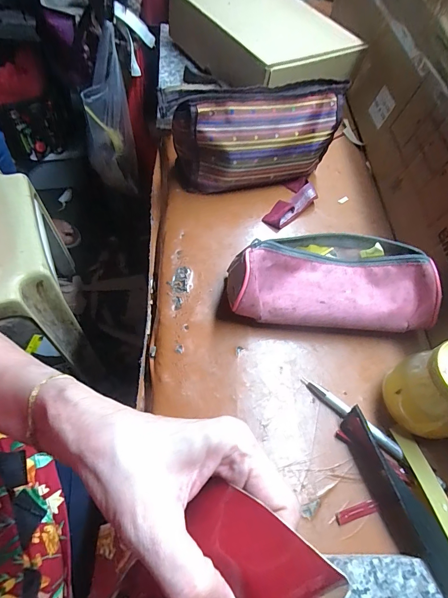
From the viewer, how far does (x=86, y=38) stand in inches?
31.20

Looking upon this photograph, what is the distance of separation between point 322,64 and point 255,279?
1.245 ft

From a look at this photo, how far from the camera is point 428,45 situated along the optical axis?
0.43m

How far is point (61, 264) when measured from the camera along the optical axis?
42.16 inches

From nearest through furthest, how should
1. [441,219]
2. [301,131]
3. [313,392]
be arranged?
1. [313,392]
2. [441,219]
3. [301,131]

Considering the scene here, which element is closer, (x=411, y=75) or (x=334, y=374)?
(x=334, y=374)

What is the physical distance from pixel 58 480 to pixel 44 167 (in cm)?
111.9

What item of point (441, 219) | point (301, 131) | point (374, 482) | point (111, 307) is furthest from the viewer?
point (111, 307)

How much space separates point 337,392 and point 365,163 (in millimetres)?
374

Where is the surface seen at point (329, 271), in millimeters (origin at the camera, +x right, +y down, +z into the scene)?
(111, -29, 365)

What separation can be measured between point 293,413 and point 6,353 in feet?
0.80

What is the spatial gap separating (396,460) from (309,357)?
0.12 metres

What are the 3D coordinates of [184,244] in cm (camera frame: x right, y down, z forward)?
(-4.8, -6.7, 42.8)

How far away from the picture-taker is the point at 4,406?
0.22 m

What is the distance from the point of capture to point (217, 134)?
0.41m

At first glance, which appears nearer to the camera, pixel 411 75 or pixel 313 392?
pixel 313 392

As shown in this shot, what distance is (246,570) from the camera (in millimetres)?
145

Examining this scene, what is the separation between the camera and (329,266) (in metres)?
0.37

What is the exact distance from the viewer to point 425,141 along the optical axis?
43.0 centimetres

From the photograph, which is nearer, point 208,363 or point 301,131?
point 208,363

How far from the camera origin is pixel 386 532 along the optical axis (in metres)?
0.28

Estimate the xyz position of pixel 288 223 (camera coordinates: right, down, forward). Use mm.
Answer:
(85, -99, 457)

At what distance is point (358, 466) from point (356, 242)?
0.23m
